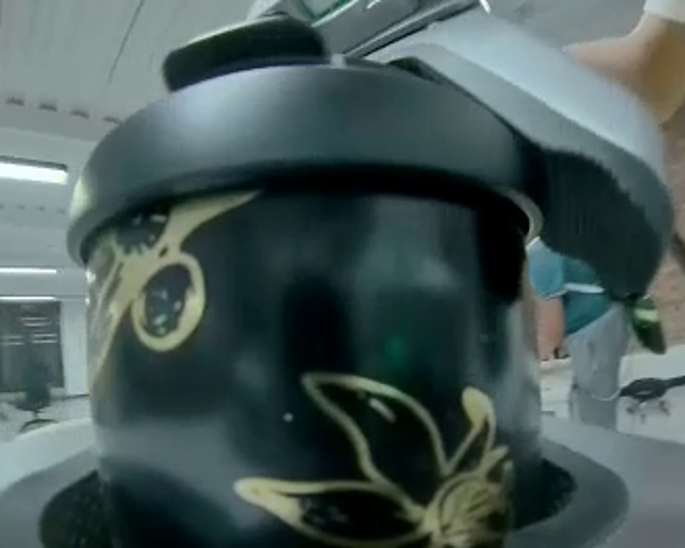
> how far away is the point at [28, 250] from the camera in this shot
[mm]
3001
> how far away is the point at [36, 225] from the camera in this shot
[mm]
2513
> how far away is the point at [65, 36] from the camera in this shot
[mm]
1034
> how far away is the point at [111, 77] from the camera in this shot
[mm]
1431
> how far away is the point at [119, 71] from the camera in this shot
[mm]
1414
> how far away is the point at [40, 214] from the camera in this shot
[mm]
2558
